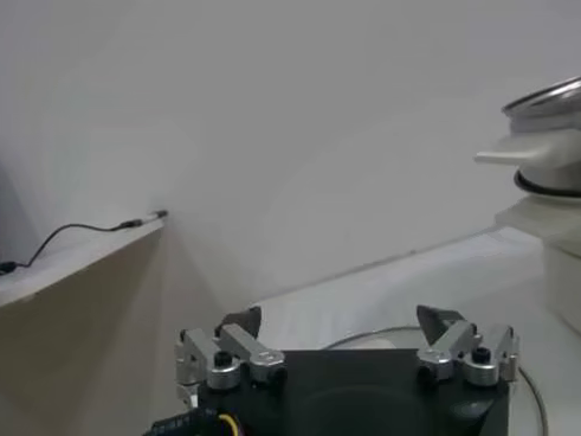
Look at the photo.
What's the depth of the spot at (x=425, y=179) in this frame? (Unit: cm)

66.4 centimetres

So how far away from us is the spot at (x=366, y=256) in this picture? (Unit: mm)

710 millimetres

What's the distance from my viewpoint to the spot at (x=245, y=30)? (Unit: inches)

25.8 inches

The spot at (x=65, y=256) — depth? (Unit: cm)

60.0 centimetres

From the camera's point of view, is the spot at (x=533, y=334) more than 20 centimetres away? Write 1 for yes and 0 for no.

1

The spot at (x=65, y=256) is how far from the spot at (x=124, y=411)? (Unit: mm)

443 millimetres

